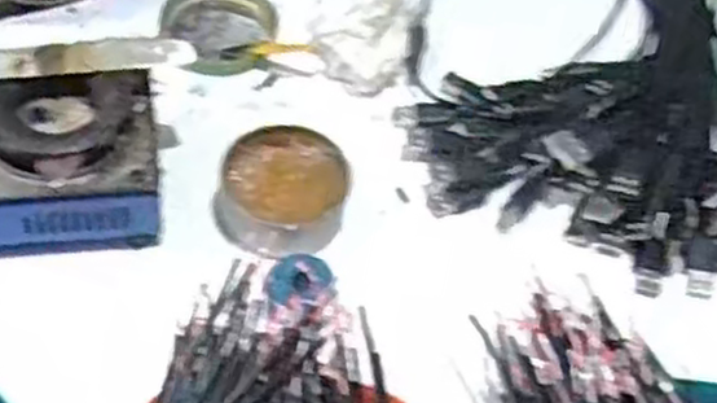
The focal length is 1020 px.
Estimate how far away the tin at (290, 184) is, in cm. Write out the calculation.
Opposite edges: (216, 192), (350, 192)
True size: about 6.6 cm
Apparent size = 350 - 216 = 134 px
Distance from the camera = focal length * true size / apparent size = 1020 * 6.6 / 134 = 50.2 cm
